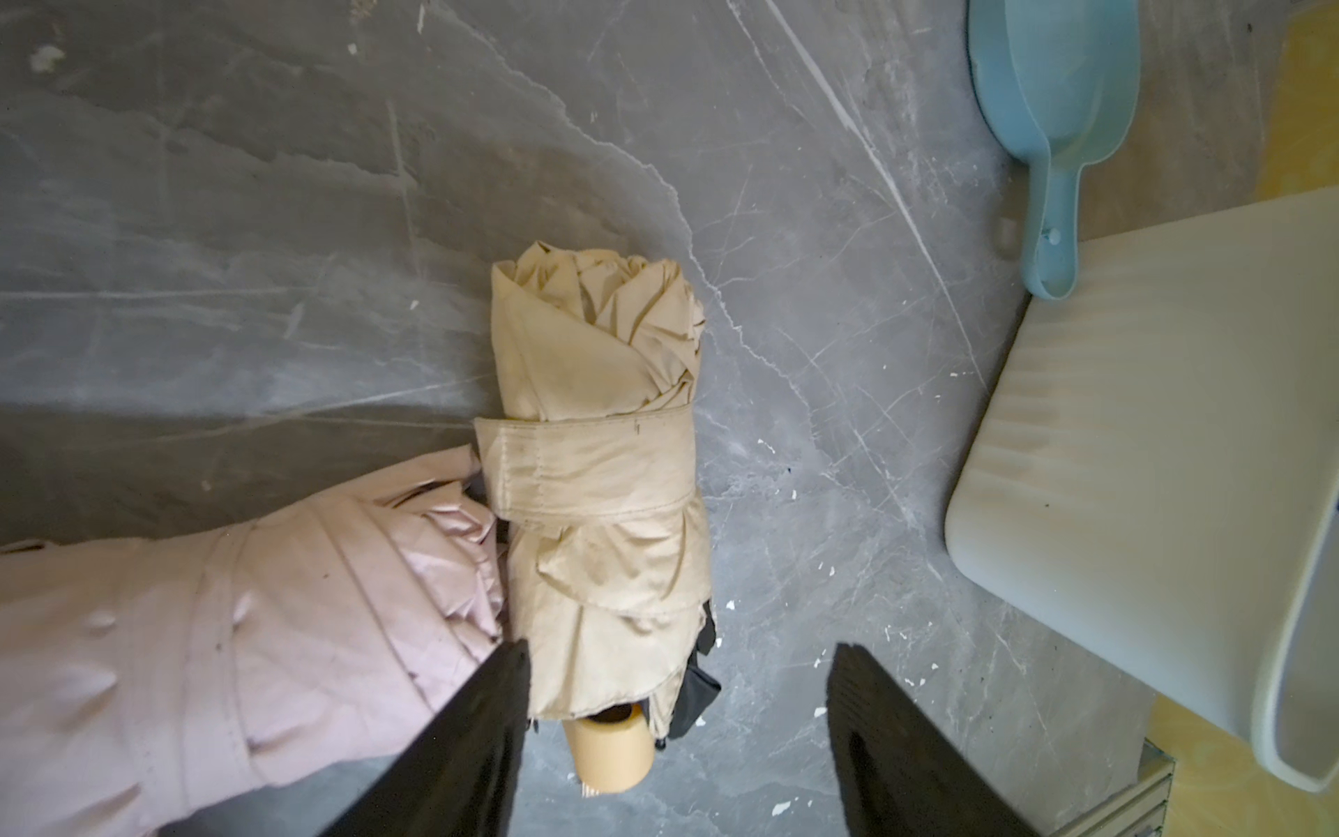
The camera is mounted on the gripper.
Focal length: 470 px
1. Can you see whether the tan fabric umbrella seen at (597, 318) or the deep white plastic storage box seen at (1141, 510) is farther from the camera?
deep white plastic storage box
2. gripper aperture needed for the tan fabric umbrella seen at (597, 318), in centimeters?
7
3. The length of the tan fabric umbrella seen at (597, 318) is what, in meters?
0.13
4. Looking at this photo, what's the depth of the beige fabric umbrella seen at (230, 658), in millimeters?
107
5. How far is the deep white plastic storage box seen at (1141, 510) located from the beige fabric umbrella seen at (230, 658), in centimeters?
32
